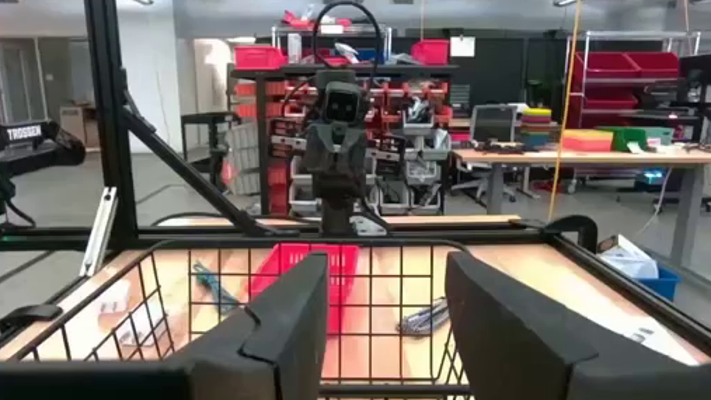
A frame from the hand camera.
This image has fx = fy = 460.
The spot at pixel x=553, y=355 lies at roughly 6.1 cm from the camera.
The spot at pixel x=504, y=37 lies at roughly 503.0 cm from the camera.
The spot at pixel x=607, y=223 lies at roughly 375.5 cm from the camera.
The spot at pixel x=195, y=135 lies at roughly 498.5 cm from the camera.
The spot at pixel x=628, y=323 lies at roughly 52.9 cm from the camera.
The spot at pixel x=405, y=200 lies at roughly 240.5 cm from the camera.
